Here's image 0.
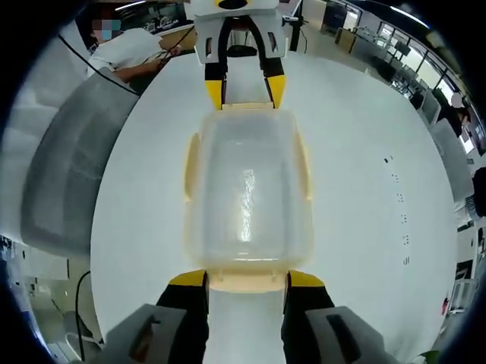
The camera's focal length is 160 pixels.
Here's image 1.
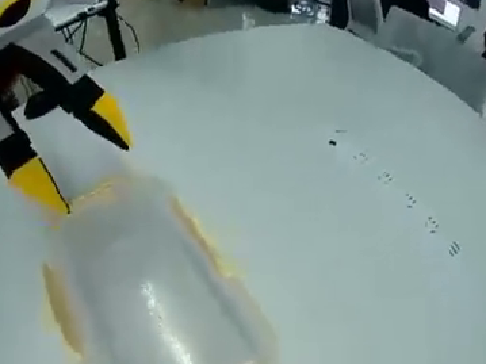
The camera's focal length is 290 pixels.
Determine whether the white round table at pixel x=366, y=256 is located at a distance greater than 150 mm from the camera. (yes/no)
yes
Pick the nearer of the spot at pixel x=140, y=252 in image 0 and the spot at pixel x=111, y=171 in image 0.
spot at pixel x=140, y=252 in image 0
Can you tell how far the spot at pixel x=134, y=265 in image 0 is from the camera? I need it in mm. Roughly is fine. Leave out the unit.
179
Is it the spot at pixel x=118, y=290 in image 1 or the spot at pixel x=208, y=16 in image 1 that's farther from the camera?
spot at pixel x=208, y=16 in image 1
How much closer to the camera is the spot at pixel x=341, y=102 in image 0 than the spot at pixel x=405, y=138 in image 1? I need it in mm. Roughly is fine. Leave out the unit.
126
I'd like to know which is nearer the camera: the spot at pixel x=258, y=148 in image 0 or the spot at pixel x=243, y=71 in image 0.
spot at pixel x=258, y=148 in image 0
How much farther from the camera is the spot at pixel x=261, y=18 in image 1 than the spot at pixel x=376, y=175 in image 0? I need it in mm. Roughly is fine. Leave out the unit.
3333
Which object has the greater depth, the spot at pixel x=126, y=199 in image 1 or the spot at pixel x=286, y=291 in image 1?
spot at pixel x=126, y=199 in image 1
